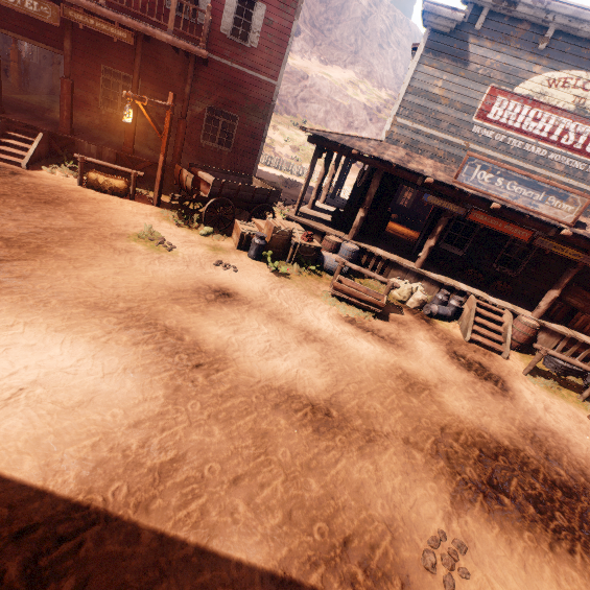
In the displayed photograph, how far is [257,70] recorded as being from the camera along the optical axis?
1403cm

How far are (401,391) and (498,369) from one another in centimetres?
419

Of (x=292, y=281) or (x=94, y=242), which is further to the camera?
(x=292, y=281)

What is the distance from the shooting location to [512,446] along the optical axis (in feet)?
20.6

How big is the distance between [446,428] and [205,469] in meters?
4.41

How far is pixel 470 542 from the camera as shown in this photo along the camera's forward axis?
4206 mm

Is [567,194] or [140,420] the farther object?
[567,194]

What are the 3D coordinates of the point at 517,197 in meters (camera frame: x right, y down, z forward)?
(6.41, -2.79, 9.86)

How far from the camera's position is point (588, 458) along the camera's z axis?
6757 millimetres

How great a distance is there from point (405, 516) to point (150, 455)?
324cm

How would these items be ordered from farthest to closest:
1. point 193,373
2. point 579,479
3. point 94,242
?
point 94,242
point 579,479
point 193,373

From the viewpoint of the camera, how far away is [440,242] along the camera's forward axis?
1265 centimetres

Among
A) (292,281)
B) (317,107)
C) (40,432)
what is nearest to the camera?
(40,432)

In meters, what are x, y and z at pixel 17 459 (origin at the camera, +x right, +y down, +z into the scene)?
(-2.79, 1.66, 3.26)

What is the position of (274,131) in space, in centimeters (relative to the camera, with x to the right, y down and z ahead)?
(-225, -1738, 3593)

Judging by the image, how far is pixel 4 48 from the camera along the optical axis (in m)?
20.7

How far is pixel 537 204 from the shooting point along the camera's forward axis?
978cm

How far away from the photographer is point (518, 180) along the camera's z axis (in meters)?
9.72

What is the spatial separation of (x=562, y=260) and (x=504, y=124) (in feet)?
16.4

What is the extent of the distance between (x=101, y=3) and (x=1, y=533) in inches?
512

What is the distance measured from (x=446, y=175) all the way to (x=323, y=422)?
353 inches

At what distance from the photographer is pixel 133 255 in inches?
304

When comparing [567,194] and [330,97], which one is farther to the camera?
[330,97]
